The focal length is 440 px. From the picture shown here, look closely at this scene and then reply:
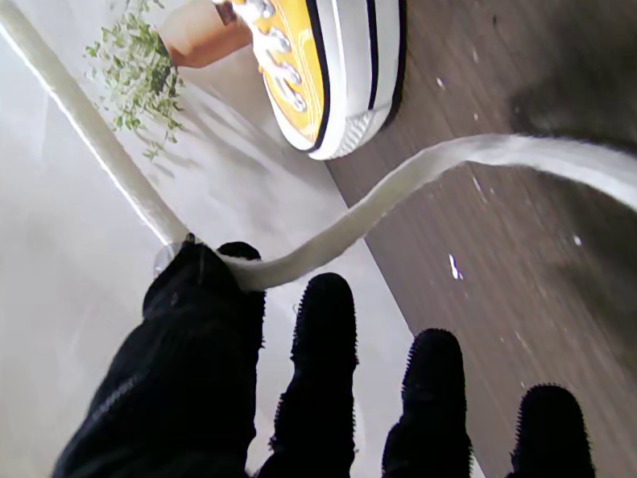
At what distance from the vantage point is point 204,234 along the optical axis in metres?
0.499

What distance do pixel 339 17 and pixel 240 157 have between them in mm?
368

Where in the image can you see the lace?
(354, 226)

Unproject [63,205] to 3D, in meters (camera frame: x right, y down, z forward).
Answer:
(-0.302, -0.040, 0.506)

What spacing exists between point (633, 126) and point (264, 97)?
1.510 feet

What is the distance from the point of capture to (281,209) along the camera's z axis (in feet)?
1.624

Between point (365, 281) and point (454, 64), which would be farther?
point (365, 281)

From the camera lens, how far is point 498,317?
0.675 ft

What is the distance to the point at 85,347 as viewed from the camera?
1.608 ft

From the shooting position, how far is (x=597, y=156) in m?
0.098

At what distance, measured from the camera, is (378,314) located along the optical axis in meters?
0.482

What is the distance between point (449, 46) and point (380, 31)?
32 mm

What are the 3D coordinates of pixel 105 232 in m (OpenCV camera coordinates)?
(-0.249, -0.007, 0.503)

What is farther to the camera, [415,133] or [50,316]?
[50,316]

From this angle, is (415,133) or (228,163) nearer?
(415,133)

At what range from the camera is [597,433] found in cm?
16.0

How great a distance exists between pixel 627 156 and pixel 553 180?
0.027 metres

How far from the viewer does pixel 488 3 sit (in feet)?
0.362
